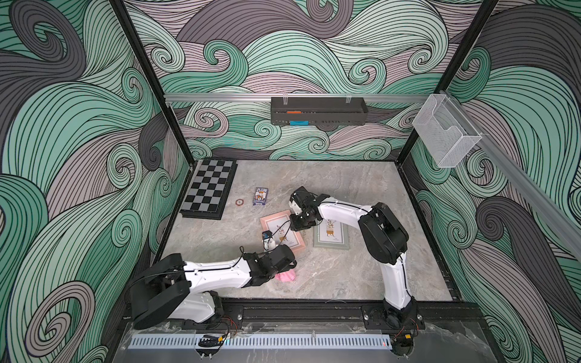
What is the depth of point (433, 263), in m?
0.875
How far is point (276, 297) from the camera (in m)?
0.802
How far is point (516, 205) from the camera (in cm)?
65.1
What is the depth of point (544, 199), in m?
0.564
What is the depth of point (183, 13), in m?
0.758
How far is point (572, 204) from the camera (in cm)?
52.5
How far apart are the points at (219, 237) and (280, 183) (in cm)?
39.6
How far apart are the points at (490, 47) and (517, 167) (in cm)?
41.6
